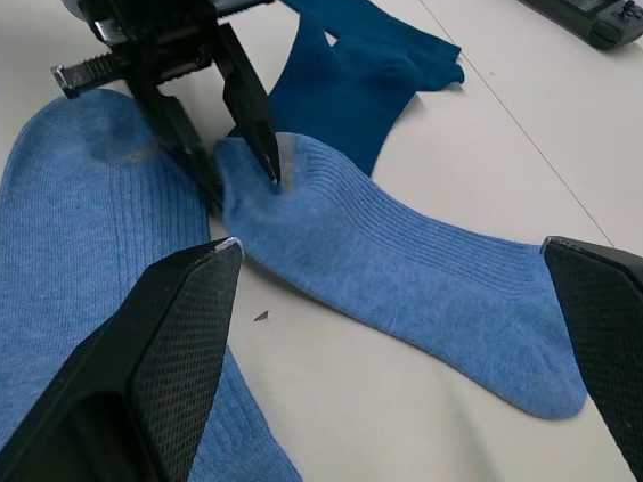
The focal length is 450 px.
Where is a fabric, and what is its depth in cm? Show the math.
Position in the image: (342, 95)
Opposite edges: (285, 66), (395, 119)
Span in pixels = sqrt((395 - 285)**2 + (119 - 66)**2) = 122 px
Real span ~ 8.1 cm
Distance from the camera = focal length * real span / span in pixels = 450 * 8.1 / 122 = 29.9 cm
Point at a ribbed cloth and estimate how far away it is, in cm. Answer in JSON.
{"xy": [469, 296], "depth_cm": 22.5}
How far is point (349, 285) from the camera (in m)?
0.207
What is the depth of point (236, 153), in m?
0.226
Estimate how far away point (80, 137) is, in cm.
21.7
